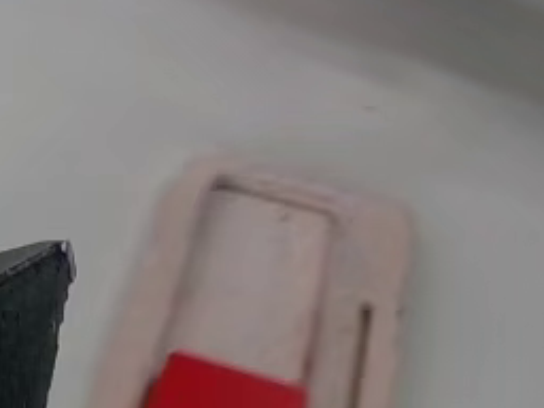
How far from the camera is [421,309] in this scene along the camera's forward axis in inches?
7.60

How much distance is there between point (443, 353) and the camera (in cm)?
18.7

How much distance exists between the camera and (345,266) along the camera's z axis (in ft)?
0.632

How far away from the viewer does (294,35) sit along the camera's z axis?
23.4cm

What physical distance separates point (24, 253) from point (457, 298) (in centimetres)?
12.7

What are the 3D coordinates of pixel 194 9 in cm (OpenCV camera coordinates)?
(-2.1, -5.4, 23.2)

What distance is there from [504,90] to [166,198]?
0.345ft

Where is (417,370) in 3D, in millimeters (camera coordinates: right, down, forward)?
(32, 37, 184)

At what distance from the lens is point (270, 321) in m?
0.182

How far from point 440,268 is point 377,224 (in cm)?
1.9

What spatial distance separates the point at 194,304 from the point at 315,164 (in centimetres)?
5.1

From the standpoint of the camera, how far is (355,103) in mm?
224

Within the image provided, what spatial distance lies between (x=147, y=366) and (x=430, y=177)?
9.0 centimetres

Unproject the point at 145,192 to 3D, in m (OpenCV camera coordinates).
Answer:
(-0.029, -0.003, 0.196)

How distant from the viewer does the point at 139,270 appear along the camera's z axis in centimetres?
18.3

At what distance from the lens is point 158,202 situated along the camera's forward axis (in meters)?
0.195

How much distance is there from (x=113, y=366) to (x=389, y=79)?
112 millimetres

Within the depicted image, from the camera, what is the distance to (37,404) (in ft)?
0.294
